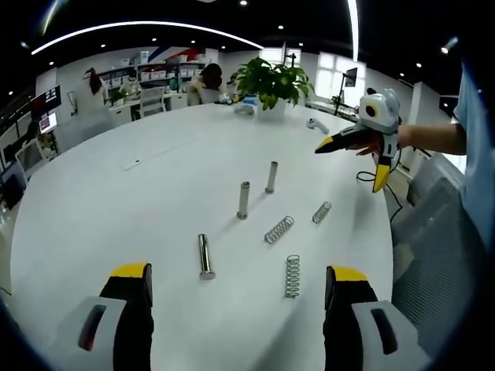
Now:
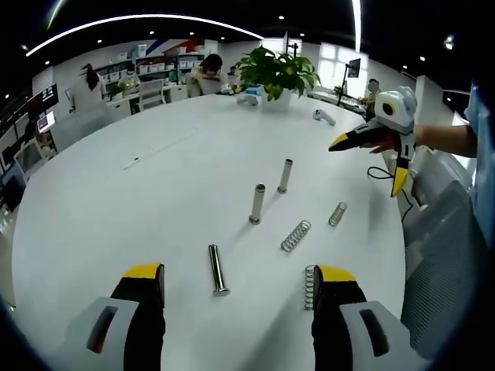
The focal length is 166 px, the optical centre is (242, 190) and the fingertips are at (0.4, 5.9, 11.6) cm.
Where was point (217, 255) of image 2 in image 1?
[205, 243]
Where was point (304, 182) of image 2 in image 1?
[291, 184]
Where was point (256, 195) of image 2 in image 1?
[242, 191]
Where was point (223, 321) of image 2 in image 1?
[208, 303]
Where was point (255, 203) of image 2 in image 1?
[241, 200]
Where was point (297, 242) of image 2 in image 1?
[280, 235]
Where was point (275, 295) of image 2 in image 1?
[258, 281]
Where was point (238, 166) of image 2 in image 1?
[230, 169]
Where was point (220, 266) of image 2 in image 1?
[208, 253]
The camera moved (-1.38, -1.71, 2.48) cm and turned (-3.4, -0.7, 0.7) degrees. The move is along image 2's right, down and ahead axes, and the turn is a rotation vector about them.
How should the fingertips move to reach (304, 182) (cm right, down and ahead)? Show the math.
Same point in image 1: (291, 184)
Lens distortion: too large to triangulate
Estimated depth ≈ 29.4 cm
Right of the camera ≈ 11.5 cm
Down from the camera ≈ -1.5 cm
Offset = (right, down, depth) − fingertips = (11.5, -1.5, 29.4) − (0.4, 5.9, 11.6) = (11.1, -7.4, 17.8) cm
Between the fingers? no
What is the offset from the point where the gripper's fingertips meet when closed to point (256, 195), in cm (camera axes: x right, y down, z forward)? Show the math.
Same point in image 1: (242, 191)
Lens distortion: small
Corrected for the turn = (242, 191) rotated by (3.4, 0.7, -0.7) degrees = (244, 181)
Shift in y = 181 − 195 = -14 px
Pixels from centre = 181 − 190 = -9 px
Depth = (focal length × move down − pixels from centre × move ahead) ÷ shift = (166 × (-1.71) − (-9) × 2.48) ÷ (-14) = (-283.86 − (-22.32)) ÷ (-14) = -261.54 ÷ (-14) = 18.7 cm
Right of the camera = (x − centre x) × depth ÷ focal length = (256 − 242) × 18.7 ÷ 166 = 1.6 cm
Down from the camera = (y − centre y) × depth ÷ focal length = (195 − 190) × 18.7 ÷ 166 = 0.6 cm
Offset = (right, down, depth) − fingertips = (1.6, 0.6, 18.7) − (0.4, 5.9, 11.6) = (1.2, -5.3, 7.1) cm
Between the fingers? no
